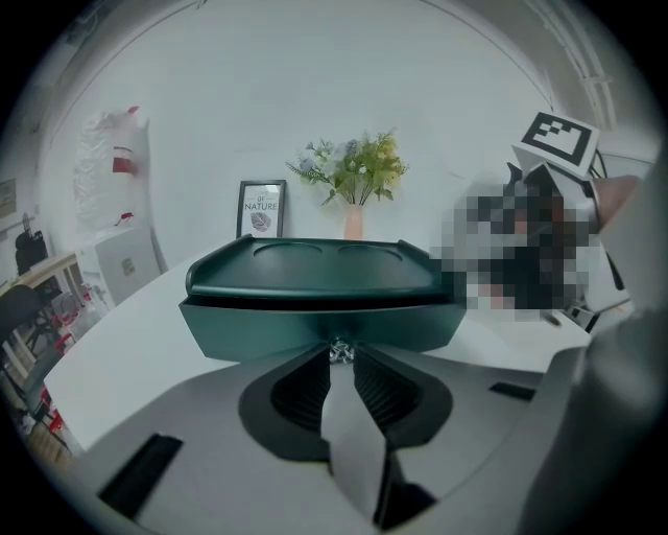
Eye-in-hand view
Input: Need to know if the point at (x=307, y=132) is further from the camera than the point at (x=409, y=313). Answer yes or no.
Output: yes
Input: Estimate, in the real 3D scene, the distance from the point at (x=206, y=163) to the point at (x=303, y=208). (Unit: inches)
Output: 15.6
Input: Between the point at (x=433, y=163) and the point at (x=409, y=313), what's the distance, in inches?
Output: 24.8
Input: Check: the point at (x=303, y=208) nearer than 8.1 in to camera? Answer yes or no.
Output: no
